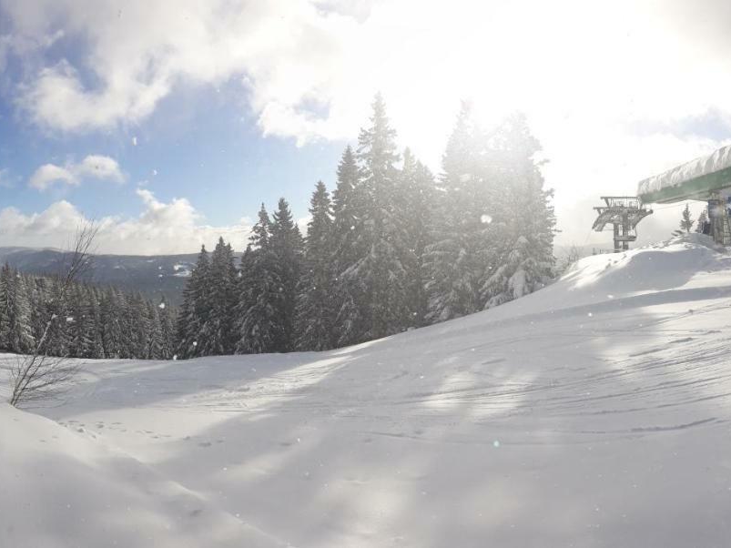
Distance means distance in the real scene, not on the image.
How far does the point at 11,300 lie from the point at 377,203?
47.2 m

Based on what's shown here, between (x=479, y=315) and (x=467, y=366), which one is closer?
(x=467, y=366)

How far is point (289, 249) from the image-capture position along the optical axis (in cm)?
3751

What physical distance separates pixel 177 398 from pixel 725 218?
64.8 feet

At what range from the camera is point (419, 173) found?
3214cm

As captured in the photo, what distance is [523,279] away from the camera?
78.3 feet

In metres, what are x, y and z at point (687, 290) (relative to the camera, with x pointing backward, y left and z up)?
(-12.98, -9.10, -0.47)

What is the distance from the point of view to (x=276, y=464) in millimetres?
6572

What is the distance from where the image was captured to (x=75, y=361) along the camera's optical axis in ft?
63.4

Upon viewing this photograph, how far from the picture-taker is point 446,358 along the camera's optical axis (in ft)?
41.5

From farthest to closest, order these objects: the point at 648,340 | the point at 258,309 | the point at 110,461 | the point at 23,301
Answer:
the point at 23,301, the point at 258,309, the point at 648,340, the point at 110,461

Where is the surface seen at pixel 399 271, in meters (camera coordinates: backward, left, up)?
(-28.66, -2.06, 0.14)

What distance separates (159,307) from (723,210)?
3114 inches

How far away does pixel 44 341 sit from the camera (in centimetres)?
1107

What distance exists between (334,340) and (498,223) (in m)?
11.8

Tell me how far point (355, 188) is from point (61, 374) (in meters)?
18.6

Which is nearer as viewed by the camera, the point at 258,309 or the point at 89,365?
the point at 89,365

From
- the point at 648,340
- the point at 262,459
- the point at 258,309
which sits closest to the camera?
the point at 262,459

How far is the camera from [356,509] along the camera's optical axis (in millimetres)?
5104

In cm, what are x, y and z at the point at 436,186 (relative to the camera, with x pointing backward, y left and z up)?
(-3061, -455, 554)

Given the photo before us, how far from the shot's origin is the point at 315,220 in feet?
117

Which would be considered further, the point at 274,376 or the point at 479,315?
the point at 479,315

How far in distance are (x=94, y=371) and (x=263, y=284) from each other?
639 inches
